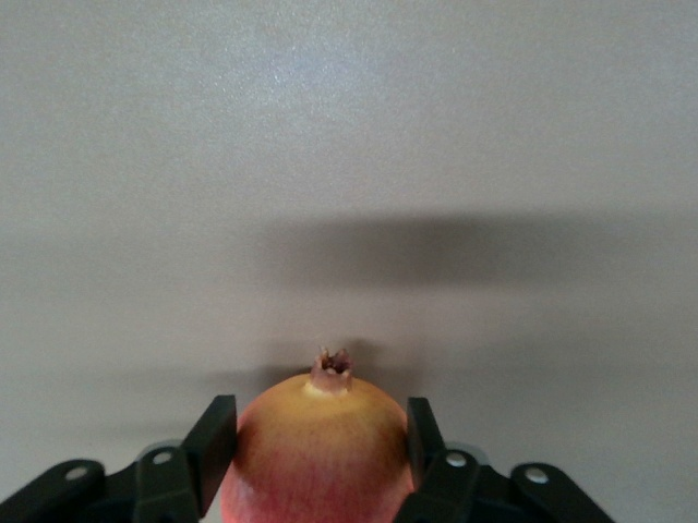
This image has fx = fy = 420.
Input: How far are the fingers' ends from the round fruit at (320, 451) in millimeters? No need to be exact. Reply in plain English.
Output: About 26 mm straight-line.
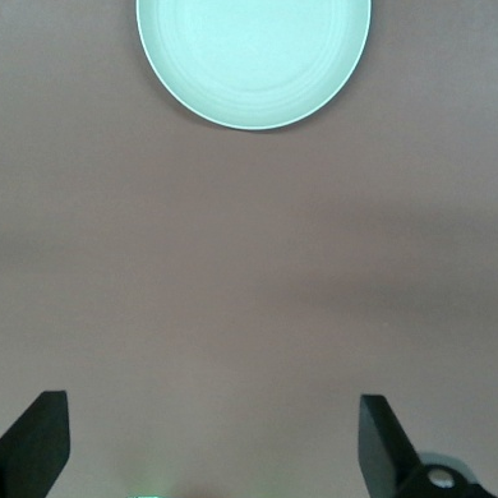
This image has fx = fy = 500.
Input: How far are the fingers' ends from the green plate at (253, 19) in millimeters? No need to be exact. Reply in plain English.
Output: About 424 mm straight-line.
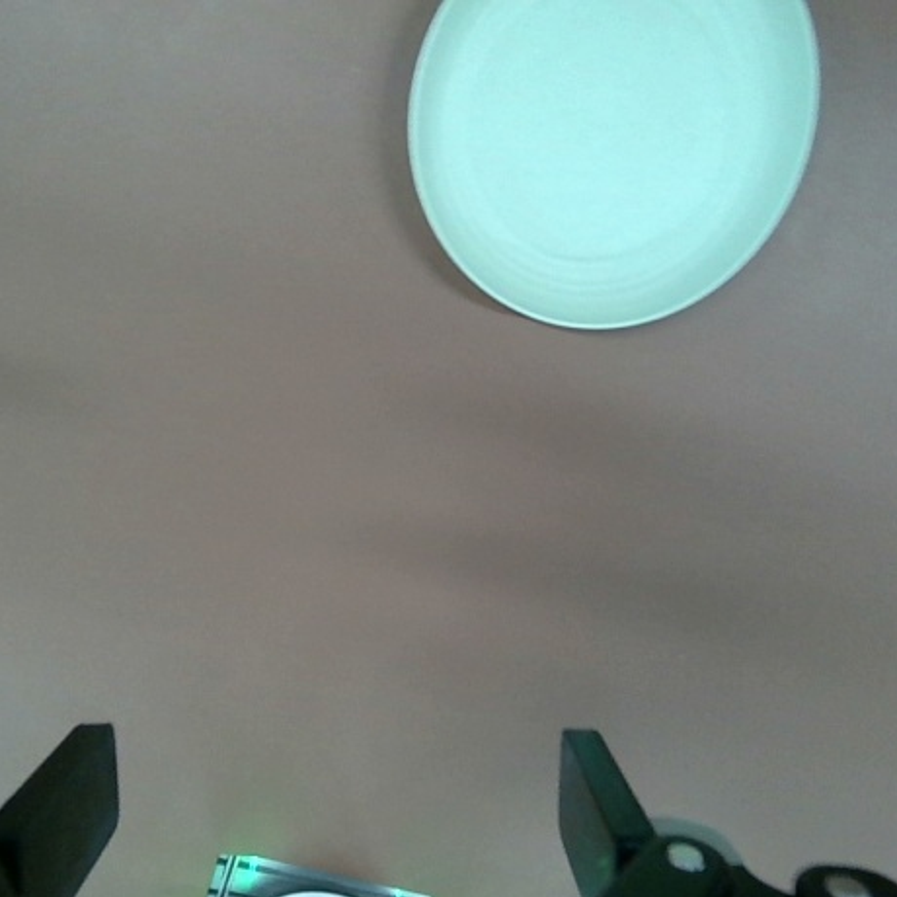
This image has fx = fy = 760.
Input: How far are the fingers' ends from the green plate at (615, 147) in millimeters? No need to be exact. Reply in plain English.
Output: About 398 mm straight-line.
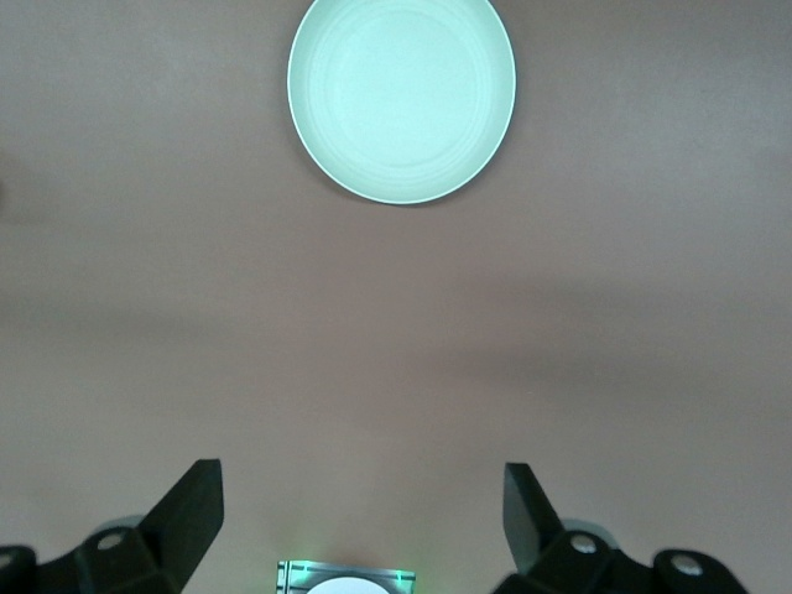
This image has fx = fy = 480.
Input: How far are the fingers' ends from the green plate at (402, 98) in millimeters? No need to be exact. Reply in plain English.
Output: About 424 mm straight-line.
